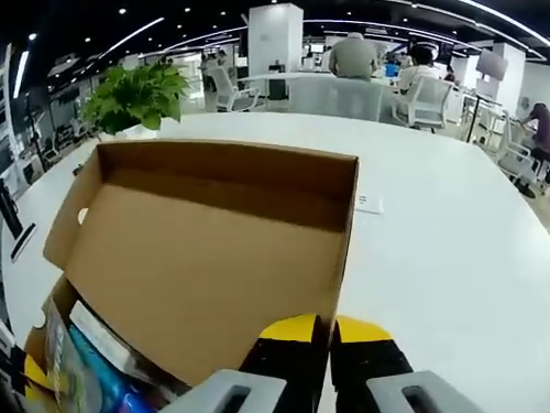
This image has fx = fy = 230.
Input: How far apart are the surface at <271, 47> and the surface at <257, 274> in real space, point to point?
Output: 557.3cm
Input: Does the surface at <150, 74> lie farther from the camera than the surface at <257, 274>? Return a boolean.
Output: true
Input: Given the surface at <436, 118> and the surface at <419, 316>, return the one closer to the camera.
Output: the surface at <419, 316>
